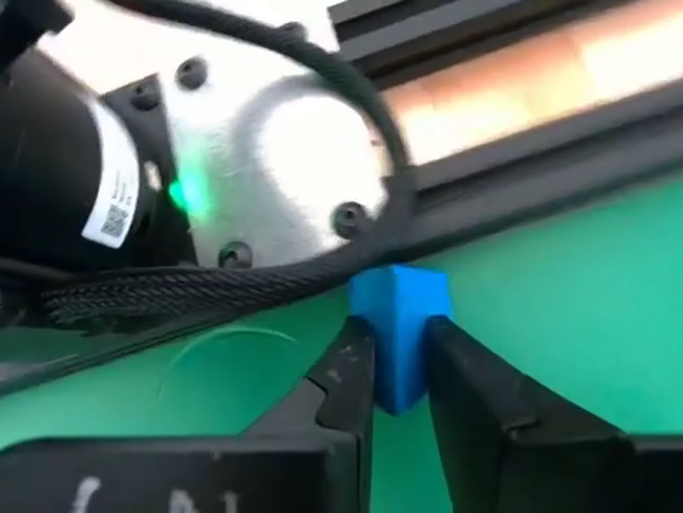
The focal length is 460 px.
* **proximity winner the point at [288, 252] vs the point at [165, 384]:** The point at [288, 252].
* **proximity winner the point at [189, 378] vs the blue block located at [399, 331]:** The blue block located at [399, 331].
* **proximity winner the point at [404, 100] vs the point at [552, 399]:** The point at [552, 399].
